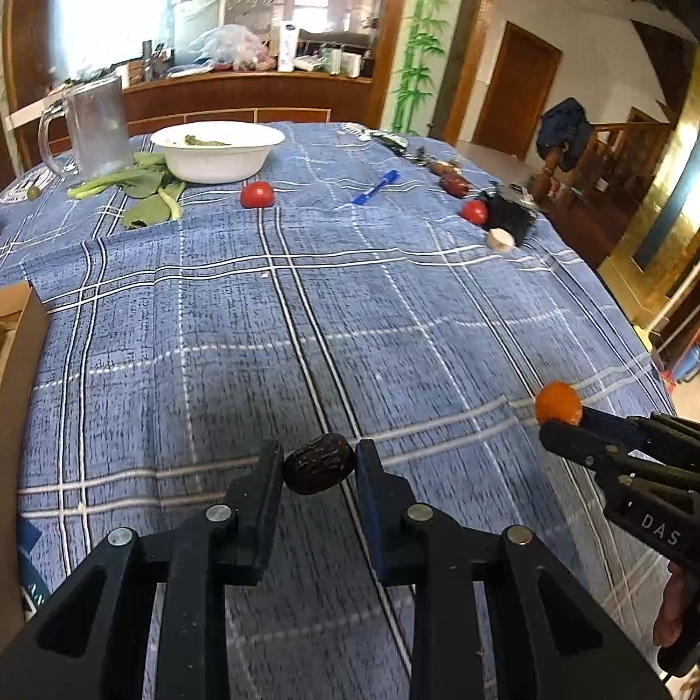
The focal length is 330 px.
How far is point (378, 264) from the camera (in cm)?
25.6
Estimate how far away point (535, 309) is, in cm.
24.7
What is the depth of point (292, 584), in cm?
12.3
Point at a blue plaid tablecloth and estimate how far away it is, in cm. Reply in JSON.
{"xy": [321, 323], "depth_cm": 21.3}
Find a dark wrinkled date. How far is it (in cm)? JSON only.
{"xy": [320, 470], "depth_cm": 11.2}
